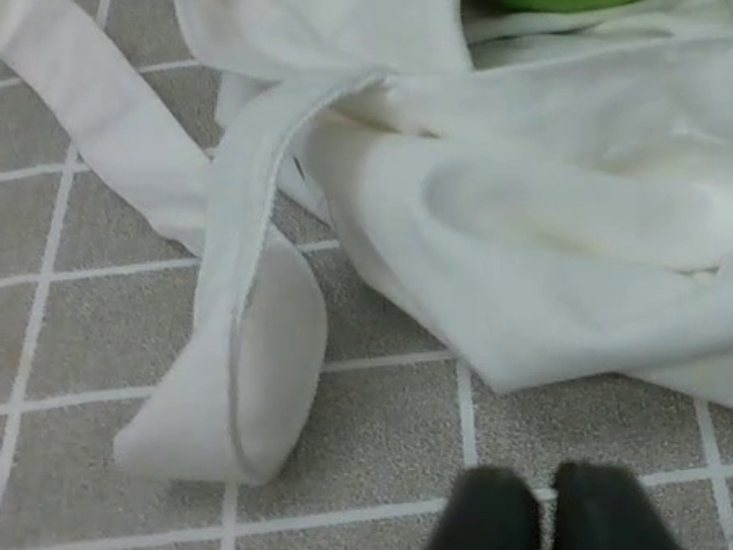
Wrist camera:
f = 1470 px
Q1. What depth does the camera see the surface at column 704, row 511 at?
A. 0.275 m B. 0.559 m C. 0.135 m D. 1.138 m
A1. A

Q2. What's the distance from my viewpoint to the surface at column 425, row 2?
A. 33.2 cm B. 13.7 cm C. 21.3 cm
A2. A

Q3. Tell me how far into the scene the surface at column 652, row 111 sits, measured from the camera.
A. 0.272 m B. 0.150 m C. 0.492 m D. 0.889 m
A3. A

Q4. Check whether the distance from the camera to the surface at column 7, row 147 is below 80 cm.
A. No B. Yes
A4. B

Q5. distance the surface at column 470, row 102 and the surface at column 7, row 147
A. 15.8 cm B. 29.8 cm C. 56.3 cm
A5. A

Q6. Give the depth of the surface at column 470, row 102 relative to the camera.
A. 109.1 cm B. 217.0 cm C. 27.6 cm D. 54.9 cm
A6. C

